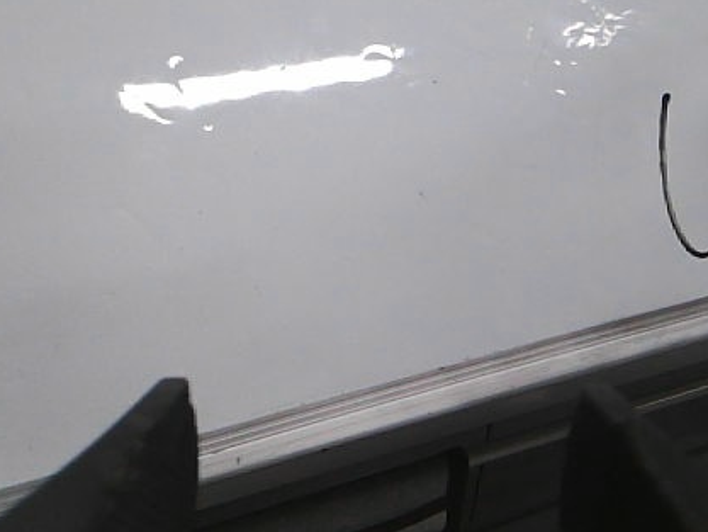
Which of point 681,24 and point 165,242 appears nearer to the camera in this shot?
point 165,242

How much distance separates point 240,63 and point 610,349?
0.665ft

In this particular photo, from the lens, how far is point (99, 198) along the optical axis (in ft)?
0.994

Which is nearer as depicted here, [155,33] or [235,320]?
[155,33]

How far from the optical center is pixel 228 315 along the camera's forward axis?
0.323 meters

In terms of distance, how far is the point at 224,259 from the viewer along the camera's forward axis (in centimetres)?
31.9

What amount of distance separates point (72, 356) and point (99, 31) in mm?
116

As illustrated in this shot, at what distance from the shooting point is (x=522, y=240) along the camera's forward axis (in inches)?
13.98

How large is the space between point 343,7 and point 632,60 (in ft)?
0.432

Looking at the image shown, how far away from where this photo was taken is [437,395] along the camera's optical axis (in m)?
0.352

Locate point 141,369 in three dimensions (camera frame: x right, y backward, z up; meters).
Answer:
(-0.078, -0.318, -0.038)

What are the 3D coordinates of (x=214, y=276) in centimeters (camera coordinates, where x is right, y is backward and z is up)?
(-5.2, -31.9, -0.4)

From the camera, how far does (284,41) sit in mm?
312

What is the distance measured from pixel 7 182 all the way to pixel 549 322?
223mm

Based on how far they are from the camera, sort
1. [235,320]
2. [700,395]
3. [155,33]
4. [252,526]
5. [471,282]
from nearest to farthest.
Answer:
[155,33] < [235,320] < [471,282] < [252,526] < [700,395]

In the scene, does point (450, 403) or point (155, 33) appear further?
point (450, 403)

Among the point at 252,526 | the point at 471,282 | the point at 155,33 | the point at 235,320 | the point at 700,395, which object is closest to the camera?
the point at 155,33

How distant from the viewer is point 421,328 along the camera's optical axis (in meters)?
0.348

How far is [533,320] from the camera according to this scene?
36.4 centimetres

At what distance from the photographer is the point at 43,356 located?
306 mm

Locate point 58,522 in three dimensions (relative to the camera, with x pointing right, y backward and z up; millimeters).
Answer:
(-27, -79, -23)

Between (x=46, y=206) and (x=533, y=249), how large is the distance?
19.4 cm

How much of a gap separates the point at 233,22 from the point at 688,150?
8.23 inches
